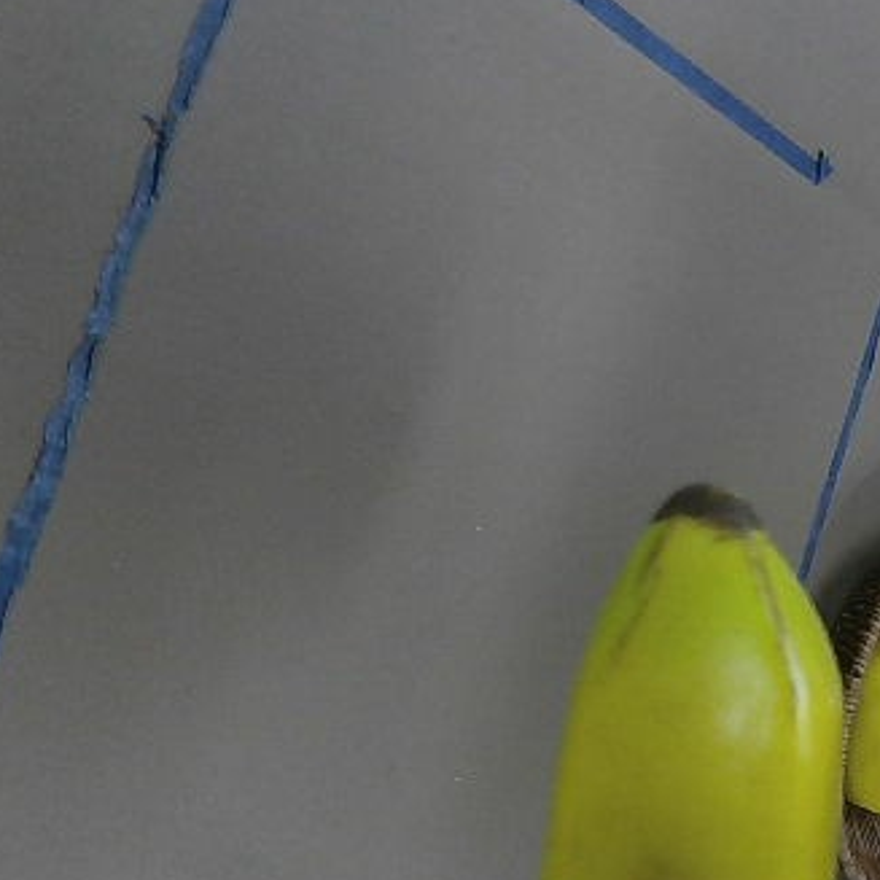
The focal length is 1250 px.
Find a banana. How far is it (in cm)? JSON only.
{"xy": [695, 824], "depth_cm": 12.9}
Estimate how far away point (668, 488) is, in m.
0.54
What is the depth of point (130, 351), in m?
0.35
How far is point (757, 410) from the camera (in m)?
0.58
